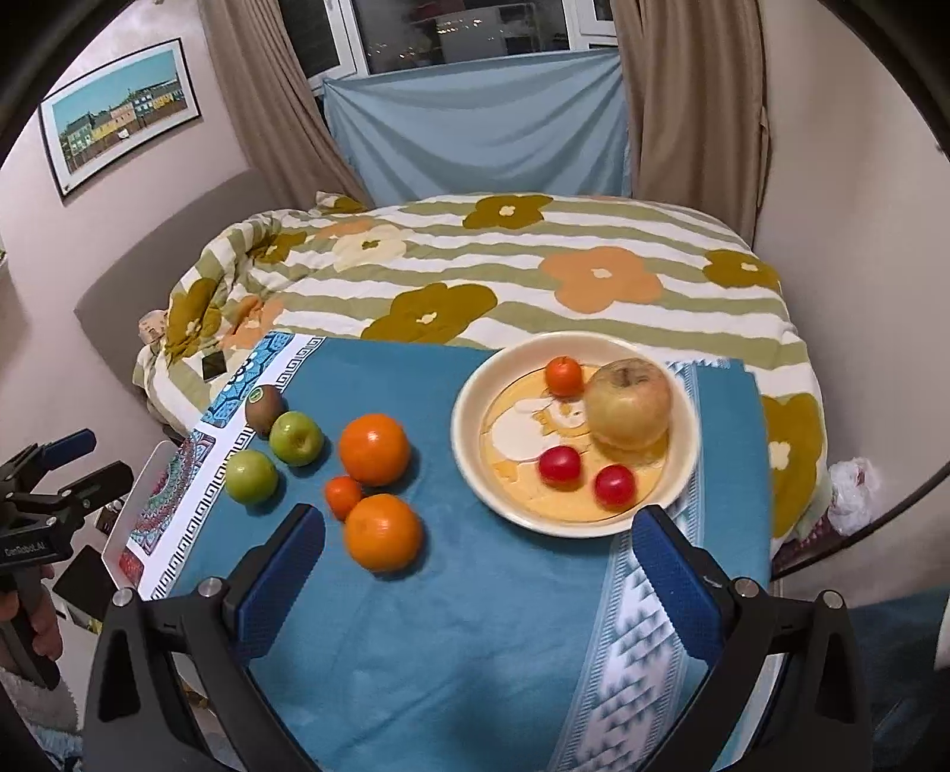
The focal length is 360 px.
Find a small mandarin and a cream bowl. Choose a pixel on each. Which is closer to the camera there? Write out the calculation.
Small mandarin: at (564, 375), depth ≈ 31.1 cm
Cream bowl: at (475, 470), depth ≈ 26.8 cm
Depths: 26.8 < 31.1
Answer: cream bowl
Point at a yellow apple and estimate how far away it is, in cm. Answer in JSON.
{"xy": [629, 403], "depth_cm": 24.0}
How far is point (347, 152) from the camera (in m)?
1.344
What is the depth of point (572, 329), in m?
0.682
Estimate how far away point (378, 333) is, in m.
0.778
